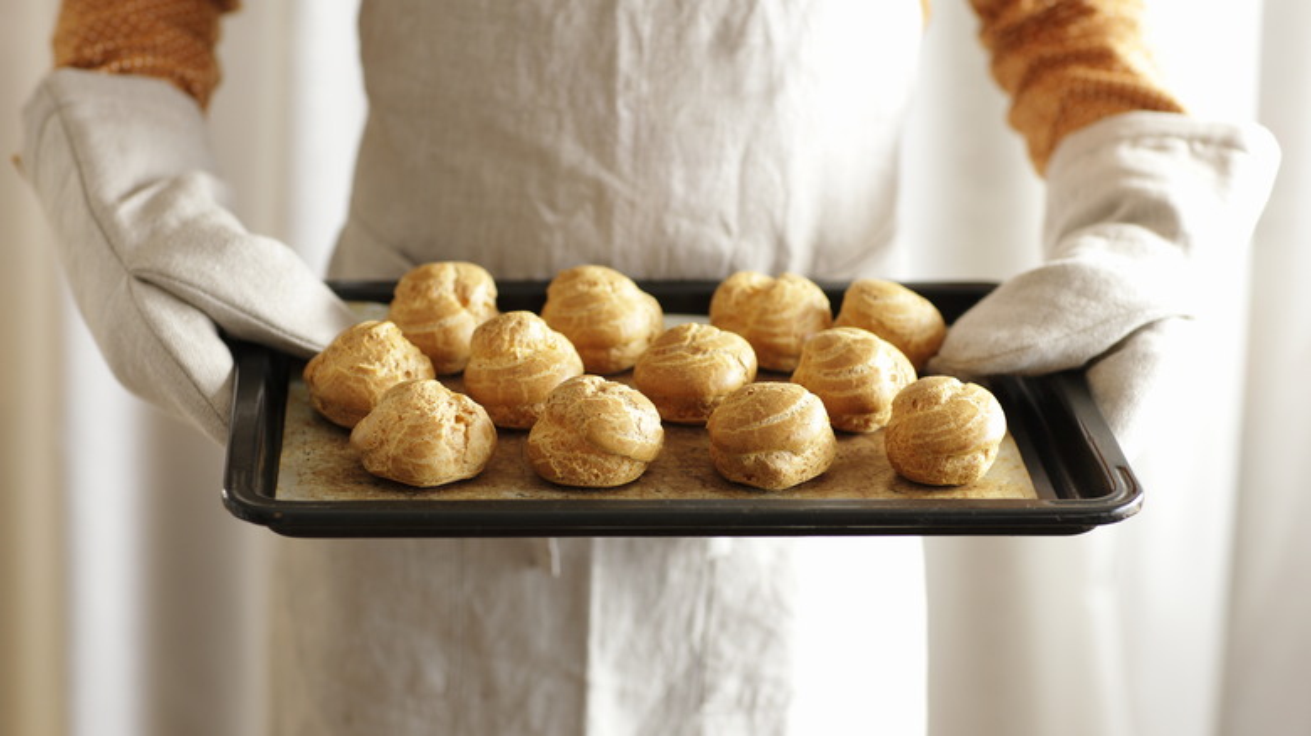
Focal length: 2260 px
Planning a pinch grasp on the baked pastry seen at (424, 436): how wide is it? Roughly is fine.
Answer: 6 cm.
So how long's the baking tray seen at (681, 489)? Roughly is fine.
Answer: 40 cm.
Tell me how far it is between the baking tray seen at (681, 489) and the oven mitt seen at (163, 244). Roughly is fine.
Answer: 29 cm.
